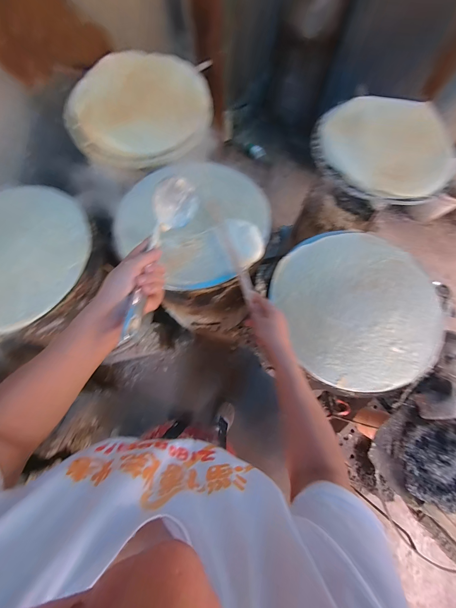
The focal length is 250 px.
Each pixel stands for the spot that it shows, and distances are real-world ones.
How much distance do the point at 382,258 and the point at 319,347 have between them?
26.7cm

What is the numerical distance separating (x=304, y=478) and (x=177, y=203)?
50.0 cm

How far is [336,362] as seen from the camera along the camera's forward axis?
0.53 metres

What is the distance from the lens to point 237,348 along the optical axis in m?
1.36

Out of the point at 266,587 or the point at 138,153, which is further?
the point at 138,153

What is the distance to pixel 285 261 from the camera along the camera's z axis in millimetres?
603

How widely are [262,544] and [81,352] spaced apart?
268 mm

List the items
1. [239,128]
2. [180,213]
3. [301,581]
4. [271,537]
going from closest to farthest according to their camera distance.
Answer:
[301,581] → [271,537] → [180,213] → [239,128]

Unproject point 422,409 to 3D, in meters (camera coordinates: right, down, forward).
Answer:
(0.459, 0.250, 0.597)

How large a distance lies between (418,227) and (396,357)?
1.48 meters

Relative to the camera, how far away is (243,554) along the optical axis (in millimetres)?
200

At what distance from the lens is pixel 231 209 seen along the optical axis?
0.60 m

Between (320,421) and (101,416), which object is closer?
(320,421)

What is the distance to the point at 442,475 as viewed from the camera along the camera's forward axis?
0.54 meters

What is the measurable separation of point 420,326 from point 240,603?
1.901 ft

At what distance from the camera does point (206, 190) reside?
1.989 ft

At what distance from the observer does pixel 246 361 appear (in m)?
1.32

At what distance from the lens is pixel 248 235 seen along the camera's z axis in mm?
567

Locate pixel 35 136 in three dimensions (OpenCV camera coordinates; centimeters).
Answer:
(-64.3, -56.0, 84.3)

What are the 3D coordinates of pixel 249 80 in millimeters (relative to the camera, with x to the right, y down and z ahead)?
(155, -1597, 1808)

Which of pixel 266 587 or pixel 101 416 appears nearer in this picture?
pixel 266 587

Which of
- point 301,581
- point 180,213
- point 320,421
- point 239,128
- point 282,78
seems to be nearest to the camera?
point 301,581

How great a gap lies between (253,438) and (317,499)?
1.03 metres
